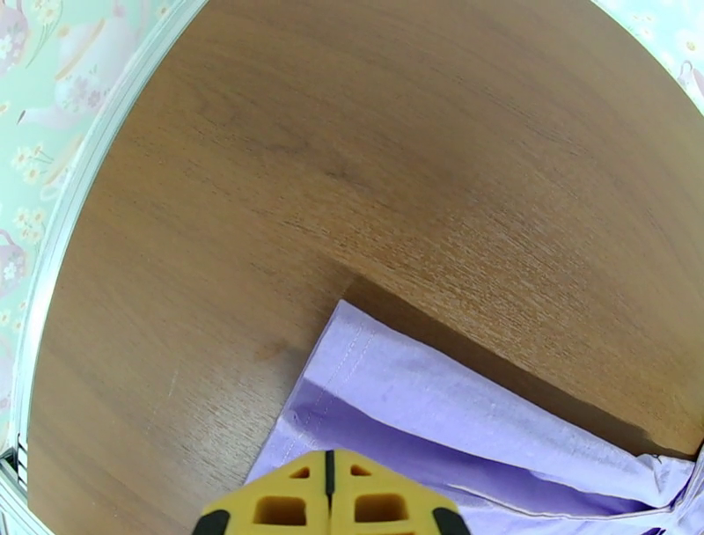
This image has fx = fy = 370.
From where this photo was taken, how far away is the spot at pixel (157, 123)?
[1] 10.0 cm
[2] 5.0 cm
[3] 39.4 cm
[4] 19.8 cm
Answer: [4] 19.8 cm
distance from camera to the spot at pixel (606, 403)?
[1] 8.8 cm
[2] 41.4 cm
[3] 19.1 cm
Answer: [3] 19.1 cm
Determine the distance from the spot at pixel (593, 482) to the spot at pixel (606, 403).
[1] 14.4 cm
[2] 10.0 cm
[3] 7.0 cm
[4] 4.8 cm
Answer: [3] 7.0 cm
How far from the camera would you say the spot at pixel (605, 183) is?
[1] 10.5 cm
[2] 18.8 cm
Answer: [2] 18.8 cm
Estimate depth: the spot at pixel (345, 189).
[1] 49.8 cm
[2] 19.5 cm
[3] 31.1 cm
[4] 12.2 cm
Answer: [2] 19.5 cm
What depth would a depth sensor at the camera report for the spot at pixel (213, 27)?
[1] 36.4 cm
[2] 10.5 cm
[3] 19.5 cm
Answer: [3] 19.5 cm
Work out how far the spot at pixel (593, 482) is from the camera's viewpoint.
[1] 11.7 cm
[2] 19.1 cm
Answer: [2] 19.1 cm
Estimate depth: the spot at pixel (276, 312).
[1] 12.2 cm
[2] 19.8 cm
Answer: [2] 19.8 cm
